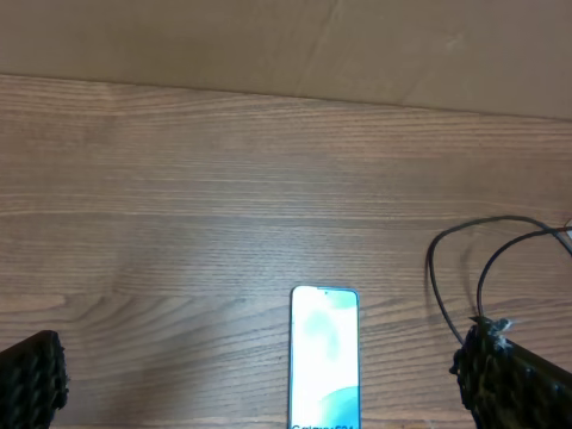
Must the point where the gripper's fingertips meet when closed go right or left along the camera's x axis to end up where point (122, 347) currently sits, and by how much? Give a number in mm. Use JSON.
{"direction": "left", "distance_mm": 157}

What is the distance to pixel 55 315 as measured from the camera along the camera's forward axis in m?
0.372

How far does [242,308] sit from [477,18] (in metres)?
0.382

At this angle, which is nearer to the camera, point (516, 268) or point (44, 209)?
point (44, 209)

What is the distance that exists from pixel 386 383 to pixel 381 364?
0.020 m

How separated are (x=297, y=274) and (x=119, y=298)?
19.4cm

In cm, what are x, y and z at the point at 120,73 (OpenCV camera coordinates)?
(-19.5, -16.7, 44.0)

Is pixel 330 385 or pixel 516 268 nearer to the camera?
pixel 330 385

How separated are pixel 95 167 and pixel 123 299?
153mm

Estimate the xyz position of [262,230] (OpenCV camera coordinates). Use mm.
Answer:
(-28, 18, 448)

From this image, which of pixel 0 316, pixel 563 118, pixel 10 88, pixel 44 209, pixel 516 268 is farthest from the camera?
pixel 563 118

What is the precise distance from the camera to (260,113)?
1.603 ft

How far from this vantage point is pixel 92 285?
38.8 centimetres

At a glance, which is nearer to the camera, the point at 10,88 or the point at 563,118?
the point at 10,88

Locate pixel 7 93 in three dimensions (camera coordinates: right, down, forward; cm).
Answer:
(-32.3, -14.1, 42.0)

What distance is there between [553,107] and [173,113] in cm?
52.0

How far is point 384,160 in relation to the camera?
51.1 cm

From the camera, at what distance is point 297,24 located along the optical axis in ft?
1.290

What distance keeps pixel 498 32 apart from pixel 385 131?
158 millimetres

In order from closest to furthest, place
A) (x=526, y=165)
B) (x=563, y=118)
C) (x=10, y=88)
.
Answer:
(x=10, y=88) → (x=526, y=165) → (x=563, y=118)

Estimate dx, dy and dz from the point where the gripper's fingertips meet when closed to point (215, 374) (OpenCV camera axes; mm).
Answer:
(-64, 132, 299)

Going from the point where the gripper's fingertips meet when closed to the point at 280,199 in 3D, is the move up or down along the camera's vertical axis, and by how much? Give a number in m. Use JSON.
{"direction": "up", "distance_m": 0.052}

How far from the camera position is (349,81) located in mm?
488

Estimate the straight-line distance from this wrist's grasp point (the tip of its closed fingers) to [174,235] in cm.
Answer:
34.7

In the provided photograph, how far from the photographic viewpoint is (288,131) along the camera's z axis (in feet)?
1.611

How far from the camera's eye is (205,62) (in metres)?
0.436

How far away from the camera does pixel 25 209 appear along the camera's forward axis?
1.284 feet
